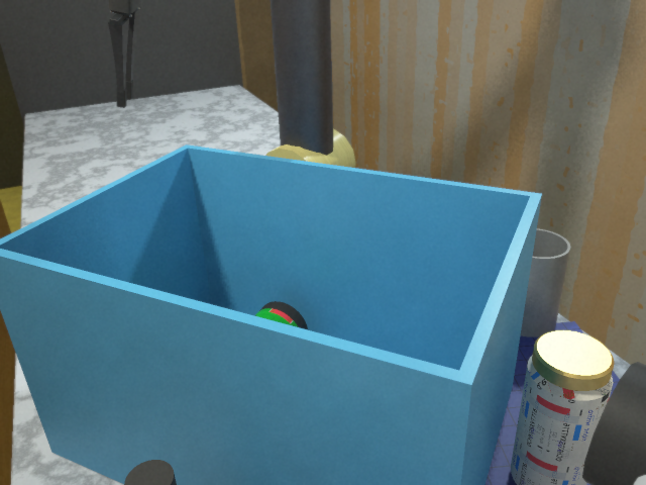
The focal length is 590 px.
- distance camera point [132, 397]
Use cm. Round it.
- Approximately 45 cm.
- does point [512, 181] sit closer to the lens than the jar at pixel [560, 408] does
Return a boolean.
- False
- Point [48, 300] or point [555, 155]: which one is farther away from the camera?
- Point [555, 155].
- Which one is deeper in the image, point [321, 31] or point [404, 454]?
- Point [321, 31].
